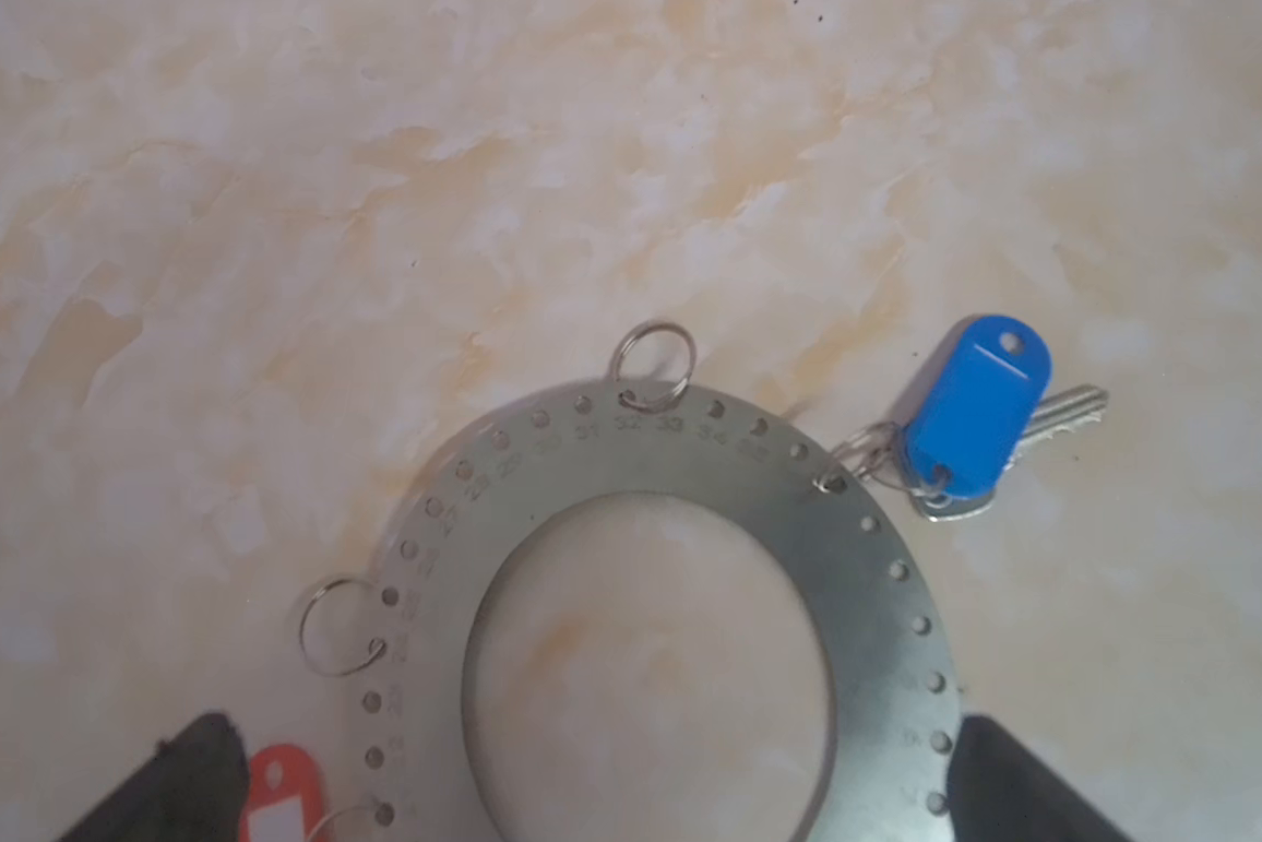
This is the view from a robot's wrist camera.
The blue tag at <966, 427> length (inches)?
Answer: It's 1.8 in long.
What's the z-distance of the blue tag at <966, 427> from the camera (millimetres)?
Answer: 175 mm.
